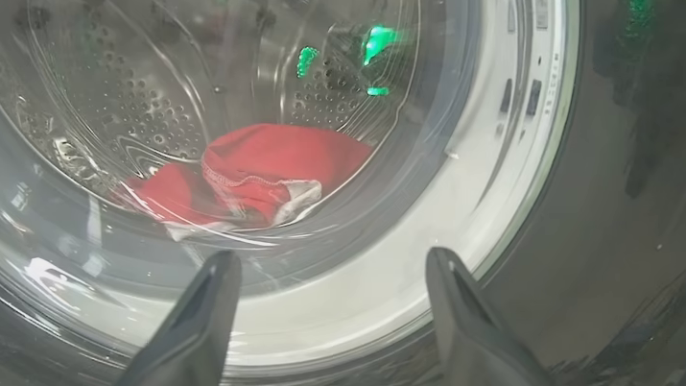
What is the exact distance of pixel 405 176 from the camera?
0.309 metres

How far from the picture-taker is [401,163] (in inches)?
12.11

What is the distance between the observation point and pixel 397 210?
12.22 inches

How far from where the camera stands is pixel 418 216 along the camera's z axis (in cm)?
30.4

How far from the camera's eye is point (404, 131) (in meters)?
0.308

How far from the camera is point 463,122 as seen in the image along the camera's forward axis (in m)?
0.299

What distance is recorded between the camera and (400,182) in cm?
31.0

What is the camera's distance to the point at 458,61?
0.285 metres
